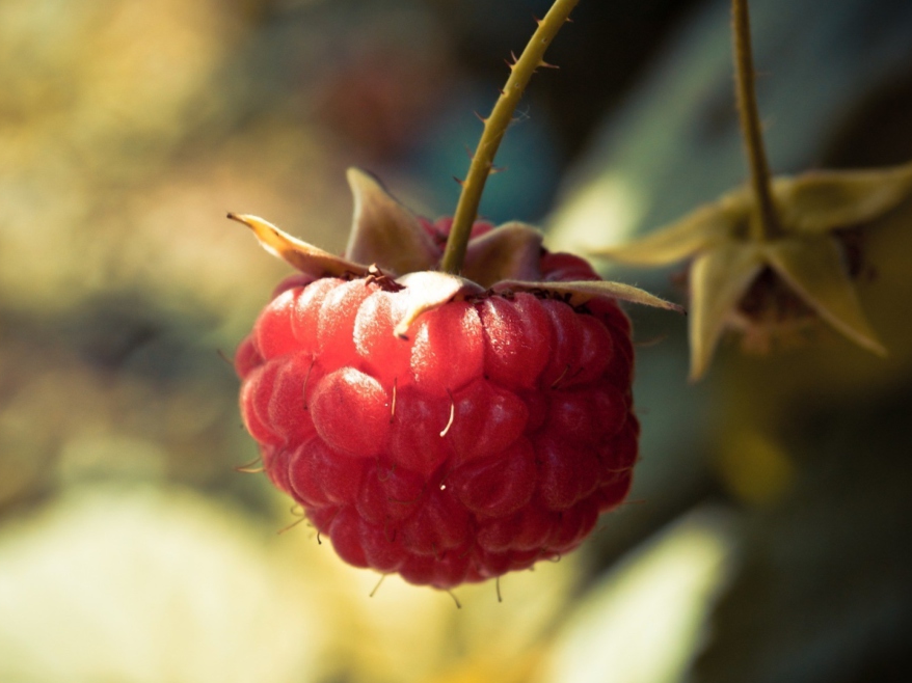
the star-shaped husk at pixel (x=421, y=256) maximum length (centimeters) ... 2
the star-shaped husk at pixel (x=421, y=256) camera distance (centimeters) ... 7
